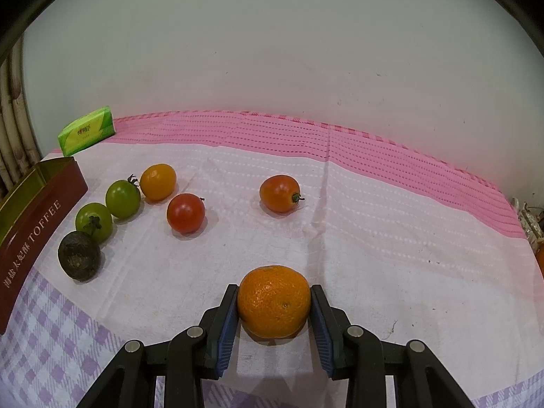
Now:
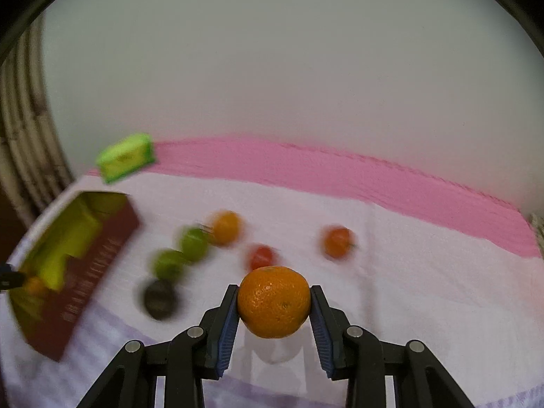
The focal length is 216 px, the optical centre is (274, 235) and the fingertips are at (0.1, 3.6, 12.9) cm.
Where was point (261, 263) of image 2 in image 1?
[183, 213]
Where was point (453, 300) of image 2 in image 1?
[429, 270]
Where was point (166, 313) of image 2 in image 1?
[83, 271]
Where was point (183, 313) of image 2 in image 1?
[103, 273]
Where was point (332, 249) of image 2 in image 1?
[274, 203]
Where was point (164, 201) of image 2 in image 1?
[111, 166]
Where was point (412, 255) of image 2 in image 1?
[377, 216]
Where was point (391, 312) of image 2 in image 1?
[349, 276]
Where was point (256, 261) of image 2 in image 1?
[178, 211]
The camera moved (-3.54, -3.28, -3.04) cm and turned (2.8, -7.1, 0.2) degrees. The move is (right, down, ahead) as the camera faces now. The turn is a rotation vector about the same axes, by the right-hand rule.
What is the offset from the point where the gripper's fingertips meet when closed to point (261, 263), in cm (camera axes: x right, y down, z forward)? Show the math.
Match in image 1: (183, 213)
Lens distortion: too large to triangulate
Depth ≈ 18.4 cm
Right of the camera = (x − centre x) × depth / focal length = (261 − 274) × 18.4 / 216 = -1.1 cm
Down from the camera = (y − centre y) × depth / focal length = (263 − 235) × 18.4 / 216 = 2.4 cm
Offset = (right, down, depth) − fingertips = (-1.1, 2.4, 18.4) − (0.1, 3.6, 12.9) = (-1.2, -1.2, 5.5) cm
Is that point where the fingertips would close? no
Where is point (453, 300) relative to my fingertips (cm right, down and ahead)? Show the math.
Match in image 1: (429, 270)
Lens distortion: too large to triangulate
Depth ≈ 16.1 cm
Right of the camera ≈ 19.0 cm
Down from the camera ≈ 6.9 cm
Offset = (right, down, depth) − fingertips = (19.0, 6.9, 16.1) − (0.1, 3.6, 12.9) = (18.9, 3.3, 3.2) cm
Is that point where the fingertips would close? no
